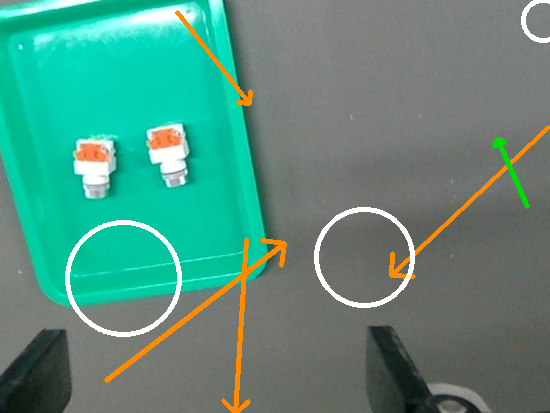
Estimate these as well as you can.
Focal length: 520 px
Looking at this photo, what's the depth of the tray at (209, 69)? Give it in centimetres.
About 53.6 centimeters
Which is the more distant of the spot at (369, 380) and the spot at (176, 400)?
The spot at (176, 400)
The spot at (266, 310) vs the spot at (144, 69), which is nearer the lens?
The spot at (144, 69)
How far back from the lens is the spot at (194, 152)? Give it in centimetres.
About 56.2 centimeters
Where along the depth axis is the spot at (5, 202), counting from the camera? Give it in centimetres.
About 58.2 centimeters
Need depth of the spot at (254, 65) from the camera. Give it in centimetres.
About 53.6 centimeters
